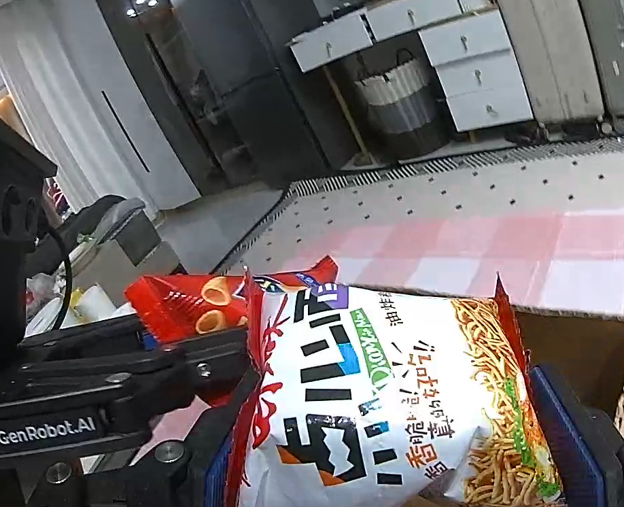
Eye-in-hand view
**What is the true 3D distance from the white noodle-snack bag at pixel (378, 406) to the surface at (504, 377) in cm? Number only.**
3.4

**What is the true 3D distance from the surface at (290, 28) to the surface at (617, 246) in cm? Number only.**
220.1

**What is the true 3D distance from the surface at (348, 346) to the surface at (102, 209) in cm? Number only.**
224.4

